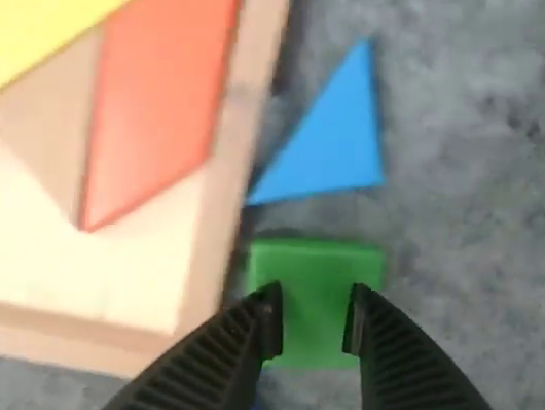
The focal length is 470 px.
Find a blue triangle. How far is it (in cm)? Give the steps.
Position in the image: (331, 142)
Edge pixels: (302, 117), (382, 173)
Span in pixels = √((382 − 302)² + (173 − 117)²) = 98 px
Actual span ≈ 2.3 cm
Distance = focal length × actual span ÷ span in pixels = 470 × 2.3 ÷ 98 = 11.0 cm
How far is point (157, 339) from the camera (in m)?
0.124
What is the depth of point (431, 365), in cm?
9.3
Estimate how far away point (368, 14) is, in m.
0.108
